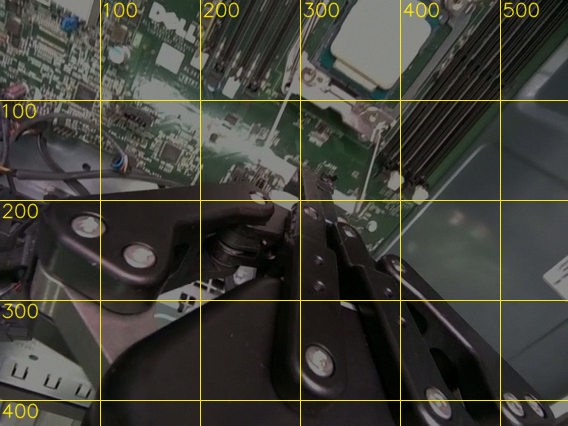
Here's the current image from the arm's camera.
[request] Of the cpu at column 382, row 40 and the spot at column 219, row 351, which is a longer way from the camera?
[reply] the cpu at column 382, row 40
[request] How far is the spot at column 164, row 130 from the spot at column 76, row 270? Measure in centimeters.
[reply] about 17.0 cm
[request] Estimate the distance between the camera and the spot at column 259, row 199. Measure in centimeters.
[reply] about 11.4 cm
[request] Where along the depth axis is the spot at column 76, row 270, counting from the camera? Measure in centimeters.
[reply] about 6.4 cm
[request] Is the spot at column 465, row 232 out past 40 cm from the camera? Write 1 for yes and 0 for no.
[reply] 0
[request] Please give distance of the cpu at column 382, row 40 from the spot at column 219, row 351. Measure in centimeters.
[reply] about 18.2 cm
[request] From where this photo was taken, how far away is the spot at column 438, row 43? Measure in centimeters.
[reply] about 19.4 cm
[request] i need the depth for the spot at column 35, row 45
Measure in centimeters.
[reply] about 19.3 cm
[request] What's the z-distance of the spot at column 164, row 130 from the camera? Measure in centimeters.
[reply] about 21.8 cm
